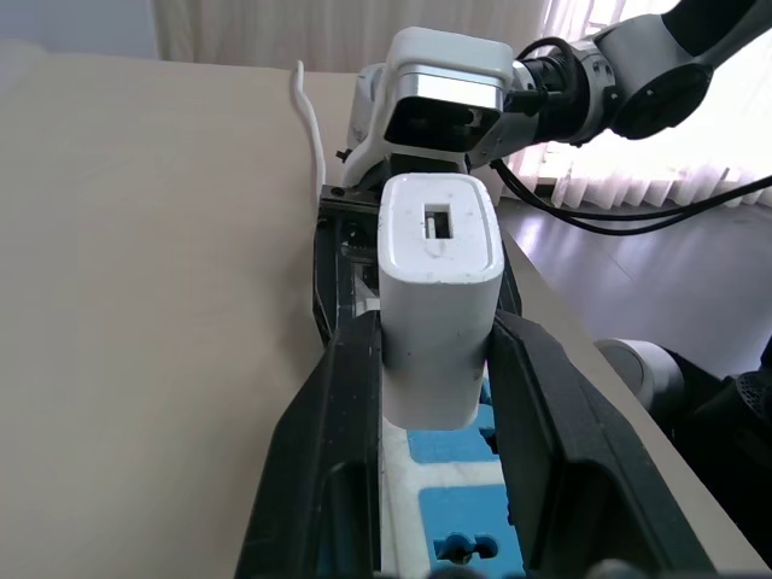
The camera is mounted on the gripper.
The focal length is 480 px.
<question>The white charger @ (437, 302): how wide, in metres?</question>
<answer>0.022</answer>
